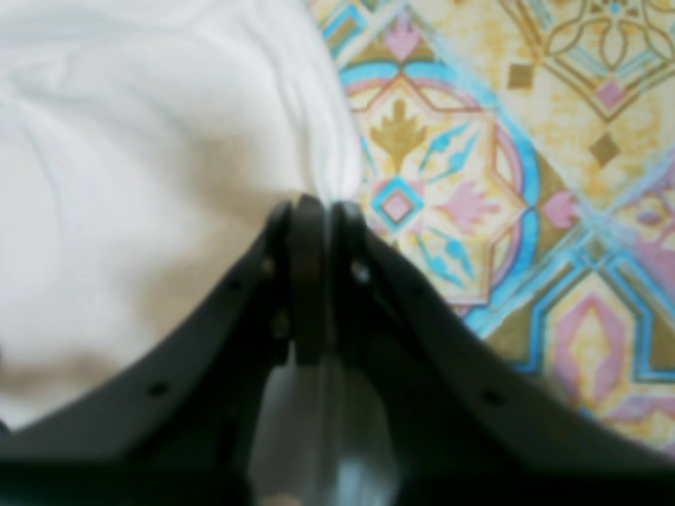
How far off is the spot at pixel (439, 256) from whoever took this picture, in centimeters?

12.3 centimeters

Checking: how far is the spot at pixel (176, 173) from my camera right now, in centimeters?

11.5 centimeters

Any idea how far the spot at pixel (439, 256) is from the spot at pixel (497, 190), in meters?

0.027 meters

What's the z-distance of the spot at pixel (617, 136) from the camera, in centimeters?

12.1 centimeters

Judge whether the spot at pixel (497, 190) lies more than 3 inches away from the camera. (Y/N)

Y

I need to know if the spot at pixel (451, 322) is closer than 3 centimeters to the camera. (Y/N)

N

